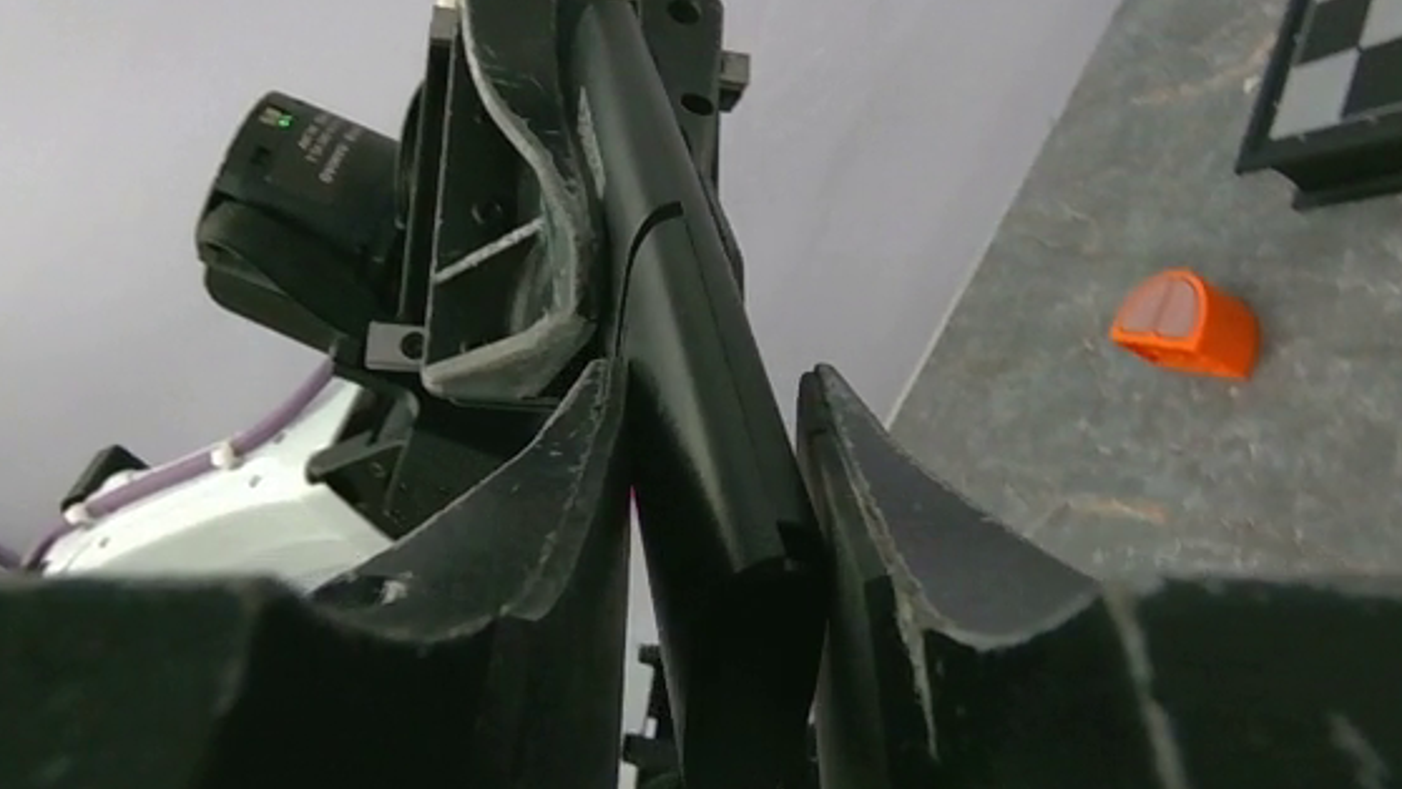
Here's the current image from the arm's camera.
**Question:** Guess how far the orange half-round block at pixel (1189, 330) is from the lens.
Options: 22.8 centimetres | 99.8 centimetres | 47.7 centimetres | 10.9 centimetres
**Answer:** 47.7 centimetres

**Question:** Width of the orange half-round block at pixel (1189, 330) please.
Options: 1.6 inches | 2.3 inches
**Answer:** 1.6 inches

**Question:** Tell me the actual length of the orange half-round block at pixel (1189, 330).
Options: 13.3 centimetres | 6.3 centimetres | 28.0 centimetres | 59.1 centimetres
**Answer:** 6.3 centimetres

